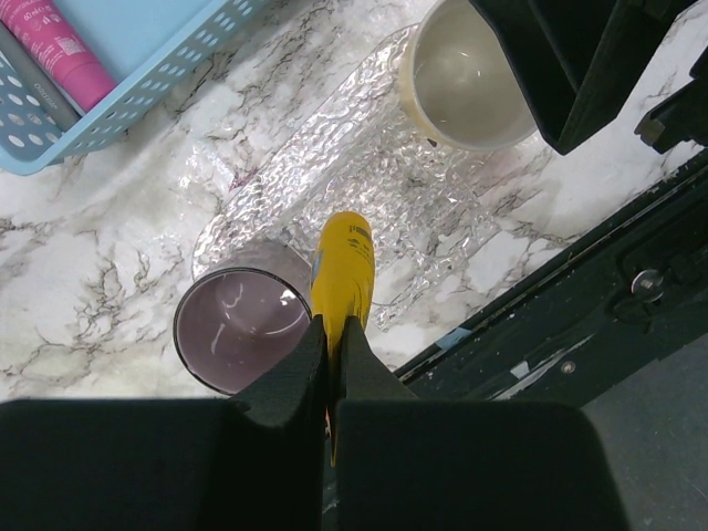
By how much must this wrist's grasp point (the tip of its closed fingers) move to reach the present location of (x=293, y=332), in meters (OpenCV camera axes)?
(-0.045, 0.031, 0.200)

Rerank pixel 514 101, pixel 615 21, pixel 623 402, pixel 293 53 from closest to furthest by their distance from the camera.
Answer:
1. pixel 615 21
2. pixel 514 101
3. pixel 293 53
4. pixel 623 402

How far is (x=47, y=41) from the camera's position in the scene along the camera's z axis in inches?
10.65

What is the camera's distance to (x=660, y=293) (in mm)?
367

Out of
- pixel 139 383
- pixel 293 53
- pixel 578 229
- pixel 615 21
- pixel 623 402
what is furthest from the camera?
pixel 623 402

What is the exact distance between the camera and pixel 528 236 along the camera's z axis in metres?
0.355

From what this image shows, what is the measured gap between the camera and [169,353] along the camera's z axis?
37.1 centimetres

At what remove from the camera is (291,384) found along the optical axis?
0.286 feet

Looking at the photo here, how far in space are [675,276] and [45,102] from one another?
0.496m

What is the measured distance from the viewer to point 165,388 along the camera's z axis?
38.1 cm

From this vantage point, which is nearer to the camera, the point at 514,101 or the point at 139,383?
the point at 514,101

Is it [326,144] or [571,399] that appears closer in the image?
[326,144]

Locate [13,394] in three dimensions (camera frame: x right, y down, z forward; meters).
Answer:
(-0.301, 0.108, 0.376)

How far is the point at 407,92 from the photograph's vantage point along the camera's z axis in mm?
237

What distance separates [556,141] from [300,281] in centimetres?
18.8

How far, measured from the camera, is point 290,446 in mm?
54

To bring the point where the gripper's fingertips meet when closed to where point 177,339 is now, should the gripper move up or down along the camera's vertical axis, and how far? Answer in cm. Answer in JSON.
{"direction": "down", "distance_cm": 2.4}

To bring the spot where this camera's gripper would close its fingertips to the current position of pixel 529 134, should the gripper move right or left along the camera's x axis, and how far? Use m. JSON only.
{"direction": "right", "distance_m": 0.097}

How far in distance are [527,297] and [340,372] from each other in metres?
0.314

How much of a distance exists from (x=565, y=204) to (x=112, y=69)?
35.4 centimetres

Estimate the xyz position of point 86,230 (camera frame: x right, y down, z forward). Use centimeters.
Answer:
(-21.2, -3.1, 33.6)

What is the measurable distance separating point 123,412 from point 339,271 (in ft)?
0.451

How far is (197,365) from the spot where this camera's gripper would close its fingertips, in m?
0.168

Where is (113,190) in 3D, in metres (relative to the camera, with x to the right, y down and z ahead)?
(-0.186, -0.061, 0.328)

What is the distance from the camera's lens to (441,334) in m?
0.378

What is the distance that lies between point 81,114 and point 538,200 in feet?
1.121

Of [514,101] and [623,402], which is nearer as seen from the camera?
[514,101]
